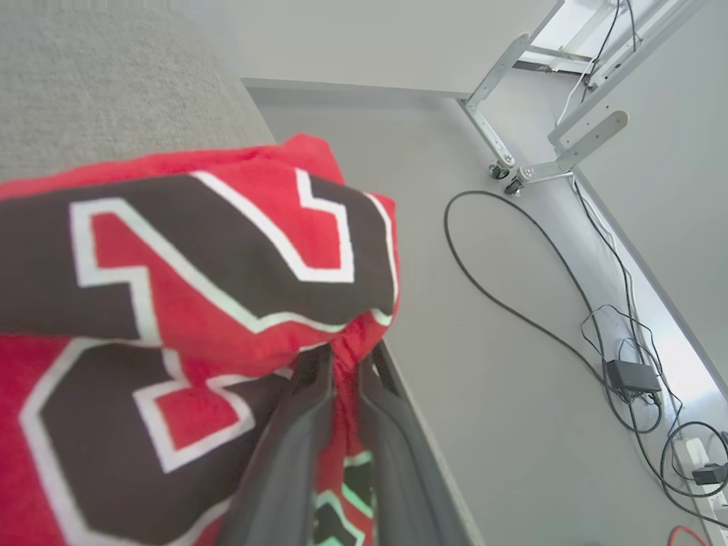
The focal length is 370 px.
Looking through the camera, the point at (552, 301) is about 69 cm away.
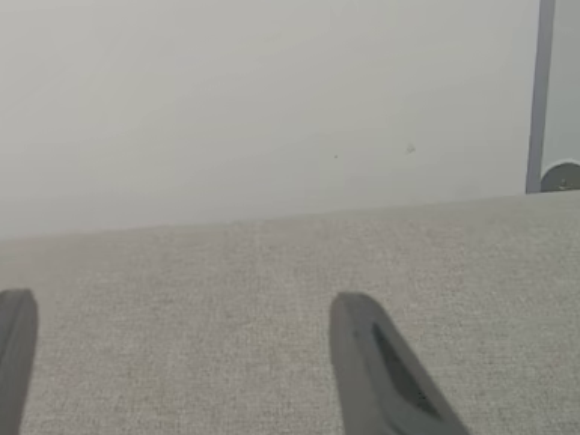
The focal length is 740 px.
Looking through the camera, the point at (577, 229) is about 45 cm away.
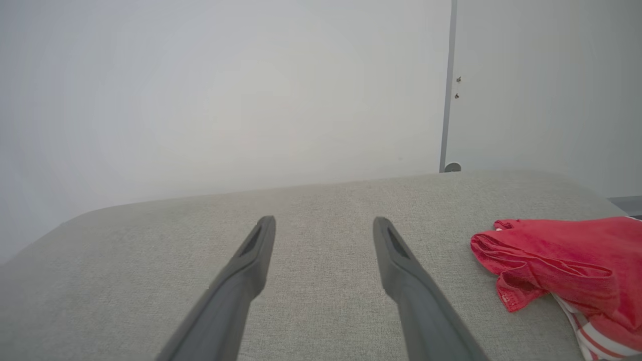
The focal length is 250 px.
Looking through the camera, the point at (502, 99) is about 60 cm away.
